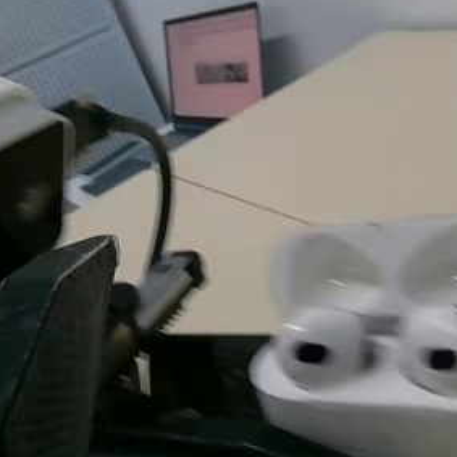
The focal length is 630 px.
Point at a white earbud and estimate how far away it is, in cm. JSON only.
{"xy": [454, 357], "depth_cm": 10.2}
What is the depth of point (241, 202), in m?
0.56
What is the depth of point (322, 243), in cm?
12.5
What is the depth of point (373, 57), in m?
0.80
